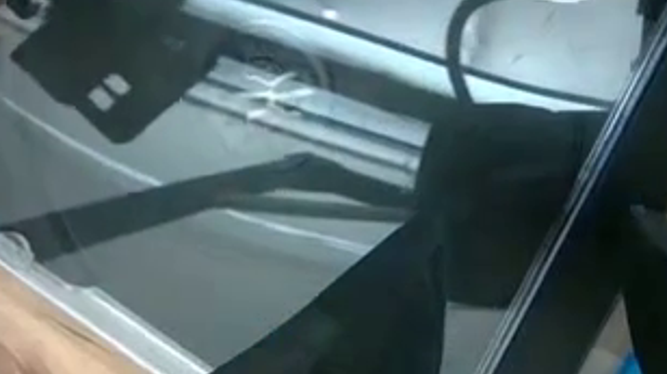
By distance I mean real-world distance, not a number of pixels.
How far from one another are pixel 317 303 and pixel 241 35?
80 mm

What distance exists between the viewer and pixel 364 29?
12.9 cm

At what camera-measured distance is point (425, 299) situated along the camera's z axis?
0.083 meters

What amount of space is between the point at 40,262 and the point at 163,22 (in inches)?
2.63

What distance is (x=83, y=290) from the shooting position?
17.4cm

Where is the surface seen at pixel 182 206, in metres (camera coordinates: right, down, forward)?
(-0.031, 0.004, 0.156)

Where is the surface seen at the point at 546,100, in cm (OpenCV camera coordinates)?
(3.7, -1.5, 11.6)

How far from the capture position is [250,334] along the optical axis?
0.508 ft

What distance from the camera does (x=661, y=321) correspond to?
3.21 inches

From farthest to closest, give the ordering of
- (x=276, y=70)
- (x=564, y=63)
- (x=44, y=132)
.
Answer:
(x=44, y=132), (x=276, y=70), (x=564, y=63)

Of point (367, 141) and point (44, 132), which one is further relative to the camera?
point (44, 132)

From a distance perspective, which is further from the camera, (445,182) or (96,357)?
(96,357)

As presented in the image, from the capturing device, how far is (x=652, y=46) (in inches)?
4.20

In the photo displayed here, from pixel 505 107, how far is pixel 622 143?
0.021 m

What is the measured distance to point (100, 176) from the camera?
0.541 feet

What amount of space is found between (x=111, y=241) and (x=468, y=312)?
0.083m

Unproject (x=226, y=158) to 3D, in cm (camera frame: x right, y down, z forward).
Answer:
(-2.1, -0.6, 14.9)

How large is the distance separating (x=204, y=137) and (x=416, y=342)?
84 millimetres

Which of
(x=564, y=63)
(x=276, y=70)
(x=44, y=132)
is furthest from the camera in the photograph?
(x=44, y=132)

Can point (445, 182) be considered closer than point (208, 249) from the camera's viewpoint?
Yes

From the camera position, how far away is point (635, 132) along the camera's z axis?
0.110 meters

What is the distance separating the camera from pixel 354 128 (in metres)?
0.134
